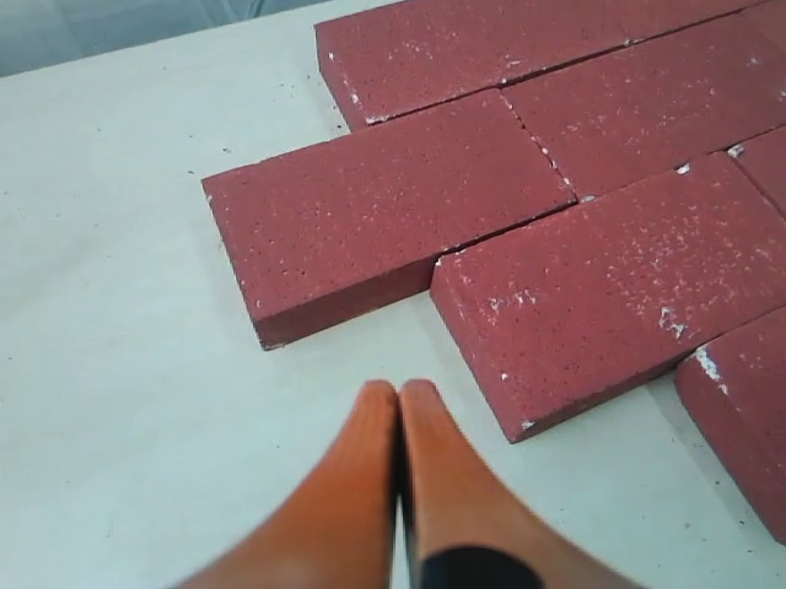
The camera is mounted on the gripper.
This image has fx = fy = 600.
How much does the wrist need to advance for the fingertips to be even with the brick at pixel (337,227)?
About 29.2 cm.
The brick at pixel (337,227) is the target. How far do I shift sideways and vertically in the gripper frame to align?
Left: 3.9 cm, then down: 4.6 cm.
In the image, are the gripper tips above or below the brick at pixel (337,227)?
Below.
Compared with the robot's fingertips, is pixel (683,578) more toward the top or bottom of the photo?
Bottom.
